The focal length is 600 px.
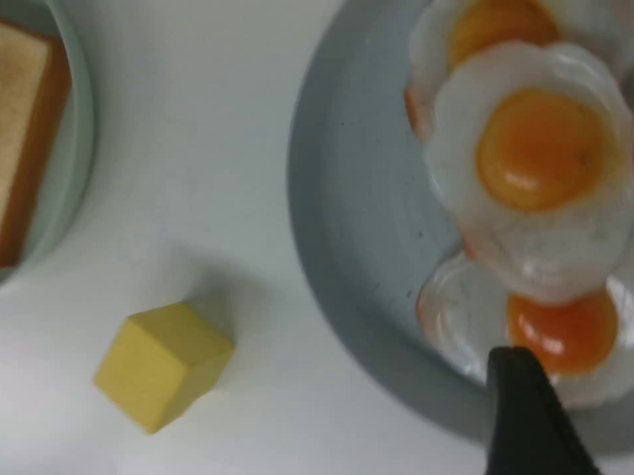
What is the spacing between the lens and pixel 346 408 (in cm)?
24.6

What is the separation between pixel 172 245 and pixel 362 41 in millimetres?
124

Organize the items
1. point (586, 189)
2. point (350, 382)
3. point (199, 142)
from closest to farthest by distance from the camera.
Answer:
point (586, 189) → point (350, 382) → point (199, 142)

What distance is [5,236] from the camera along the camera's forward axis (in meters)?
0.298

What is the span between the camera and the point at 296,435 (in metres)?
0.256

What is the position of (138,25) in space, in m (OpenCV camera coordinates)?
(-0.080, -0.096, 0.280)

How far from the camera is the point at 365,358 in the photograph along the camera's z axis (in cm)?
22.2

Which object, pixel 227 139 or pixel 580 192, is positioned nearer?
pixel 580 192

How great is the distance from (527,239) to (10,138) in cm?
23.3

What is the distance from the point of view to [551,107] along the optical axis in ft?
0.624

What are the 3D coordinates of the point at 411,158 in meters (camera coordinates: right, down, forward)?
(0.036, -0.030, 0.228)

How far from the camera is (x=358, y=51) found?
0.230 m

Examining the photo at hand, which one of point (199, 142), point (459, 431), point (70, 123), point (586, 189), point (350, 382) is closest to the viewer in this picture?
point (586, 189)

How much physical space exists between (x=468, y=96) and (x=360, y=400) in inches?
4.99

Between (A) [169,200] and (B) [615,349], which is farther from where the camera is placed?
(A) [169,200]

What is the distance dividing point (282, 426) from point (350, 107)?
0.137m

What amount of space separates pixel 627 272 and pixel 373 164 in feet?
0.324

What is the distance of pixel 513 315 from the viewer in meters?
0.207

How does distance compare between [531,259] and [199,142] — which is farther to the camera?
[199,142]

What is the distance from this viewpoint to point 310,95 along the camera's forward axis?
229 mm

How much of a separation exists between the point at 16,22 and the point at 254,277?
0.567ft

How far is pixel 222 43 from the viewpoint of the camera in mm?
263

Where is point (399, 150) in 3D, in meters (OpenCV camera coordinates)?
(0.032, -0.033, 0.229)
